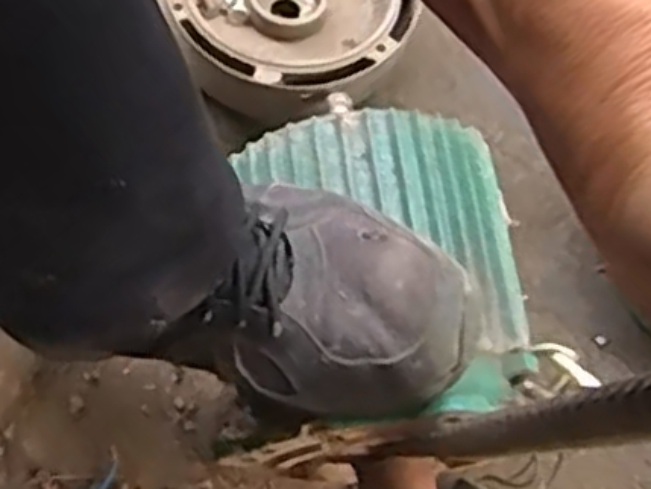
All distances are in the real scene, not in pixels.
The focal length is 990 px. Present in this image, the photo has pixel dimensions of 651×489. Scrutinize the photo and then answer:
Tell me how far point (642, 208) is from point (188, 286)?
0.657ft

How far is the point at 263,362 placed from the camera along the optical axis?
17.86 inches

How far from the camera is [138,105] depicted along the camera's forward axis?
286mm

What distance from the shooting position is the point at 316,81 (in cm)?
64.2

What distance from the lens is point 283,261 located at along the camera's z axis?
460 millimetres

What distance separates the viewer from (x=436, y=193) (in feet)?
1.803

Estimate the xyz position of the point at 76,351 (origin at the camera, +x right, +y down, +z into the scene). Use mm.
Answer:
(-134, 57, 522)

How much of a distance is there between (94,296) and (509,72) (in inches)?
7.07

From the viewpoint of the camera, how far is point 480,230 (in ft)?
1.813

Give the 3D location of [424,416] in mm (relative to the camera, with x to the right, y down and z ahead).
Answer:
(45, 81, 485)

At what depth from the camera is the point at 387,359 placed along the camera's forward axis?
0.445 meters

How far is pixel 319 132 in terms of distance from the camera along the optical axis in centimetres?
55.1

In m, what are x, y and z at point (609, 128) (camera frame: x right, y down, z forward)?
(0.060, -0.025, 0.221)

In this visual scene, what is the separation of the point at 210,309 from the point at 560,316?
345 millimetres

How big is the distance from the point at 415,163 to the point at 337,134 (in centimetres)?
4.5

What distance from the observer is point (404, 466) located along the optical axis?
1.773 ft
